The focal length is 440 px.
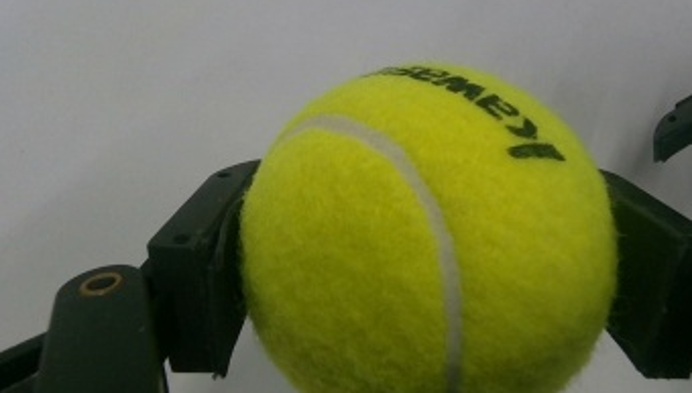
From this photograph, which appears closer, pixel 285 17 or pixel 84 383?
pixel 84 383

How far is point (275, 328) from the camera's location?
0.06 meters

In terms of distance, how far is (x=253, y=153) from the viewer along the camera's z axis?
177mm

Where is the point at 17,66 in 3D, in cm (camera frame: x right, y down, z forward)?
(-12.2, -4.8, 16.6)

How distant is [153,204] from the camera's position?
16.1cm

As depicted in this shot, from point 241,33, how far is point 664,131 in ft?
0.60

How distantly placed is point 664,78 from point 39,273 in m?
0.32

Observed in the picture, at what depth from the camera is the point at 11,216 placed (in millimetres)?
150

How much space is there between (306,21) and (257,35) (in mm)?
25

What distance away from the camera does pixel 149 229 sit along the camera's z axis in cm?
15.8

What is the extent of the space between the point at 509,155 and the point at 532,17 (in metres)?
0.23

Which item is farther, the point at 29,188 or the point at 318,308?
the point at 29,188

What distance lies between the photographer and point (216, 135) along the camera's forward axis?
0.576 ft

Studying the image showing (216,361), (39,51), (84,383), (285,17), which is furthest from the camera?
(285,17)

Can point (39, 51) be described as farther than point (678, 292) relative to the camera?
Yes

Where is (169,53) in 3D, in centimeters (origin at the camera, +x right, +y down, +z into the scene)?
(-7.2, -5.9, 18.2)

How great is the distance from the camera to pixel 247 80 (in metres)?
0.19

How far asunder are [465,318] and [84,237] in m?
0.14

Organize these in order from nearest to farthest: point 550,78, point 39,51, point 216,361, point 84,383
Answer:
point 84,383
point 216,361
point 39,51
point 550,78

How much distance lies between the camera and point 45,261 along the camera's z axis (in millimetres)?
148

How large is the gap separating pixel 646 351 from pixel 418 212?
0.185 feet

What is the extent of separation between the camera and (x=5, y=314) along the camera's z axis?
0.461ft

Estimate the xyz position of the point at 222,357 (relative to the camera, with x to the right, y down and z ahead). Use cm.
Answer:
(-2.1, 2.8, 7.8)
